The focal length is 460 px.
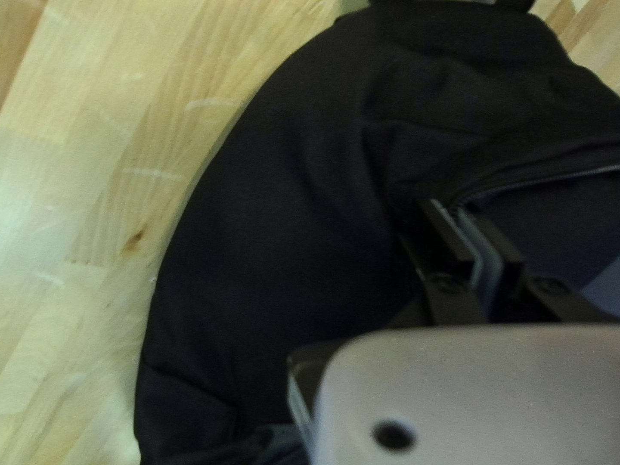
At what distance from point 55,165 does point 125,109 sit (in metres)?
0.044

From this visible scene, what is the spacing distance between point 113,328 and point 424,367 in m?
0.273

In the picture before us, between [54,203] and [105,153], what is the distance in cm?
3.7

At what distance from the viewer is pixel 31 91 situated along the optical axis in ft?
0.601

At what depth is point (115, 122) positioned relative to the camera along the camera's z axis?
0.212m

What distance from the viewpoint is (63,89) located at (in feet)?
0.623

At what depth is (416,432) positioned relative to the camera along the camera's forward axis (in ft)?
0.218

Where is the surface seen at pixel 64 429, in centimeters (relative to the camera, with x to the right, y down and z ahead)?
(-19.1, 15.4, 33.7)

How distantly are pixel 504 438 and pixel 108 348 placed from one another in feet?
0.980

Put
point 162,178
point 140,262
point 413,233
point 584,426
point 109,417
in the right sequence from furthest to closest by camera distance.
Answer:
1. point 109,417
2. point 140,262
3. point 162,178
4. point 413,233
5. point 584,426

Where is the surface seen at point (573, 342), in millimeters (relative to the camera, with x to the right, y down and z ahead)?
(44, 19, 82)

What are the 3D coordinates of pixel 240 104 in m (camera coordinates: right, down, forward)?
(-0.038, -0.070, 0.244)

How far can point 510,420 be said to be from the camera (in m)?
0.068

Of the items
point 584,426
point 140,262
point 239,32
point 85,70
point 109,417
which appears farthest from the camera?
point 109,417

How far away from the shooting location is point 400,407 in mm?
70

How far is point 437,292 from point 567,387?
0.140 feet

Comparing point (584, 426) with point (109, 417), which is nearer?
point (584, 426)

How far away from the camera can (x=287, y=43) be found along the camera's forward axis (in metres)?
0.237

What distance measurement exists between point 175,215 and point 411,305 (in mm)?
185

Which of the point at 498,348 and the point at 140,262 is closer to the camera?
the point at 498,348

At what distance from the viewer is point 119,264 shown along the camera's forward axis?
0.873ft

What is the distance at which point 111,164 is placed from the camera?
22.3cm

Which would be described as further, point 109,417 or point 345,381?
point 109,417
